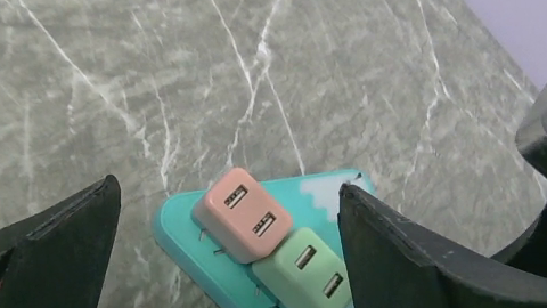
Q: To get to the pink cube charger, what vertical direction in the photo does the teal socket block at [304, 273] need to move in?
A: Up
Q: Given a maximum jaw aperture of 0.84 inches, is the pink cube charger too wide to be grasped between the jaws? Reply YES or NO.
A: YES
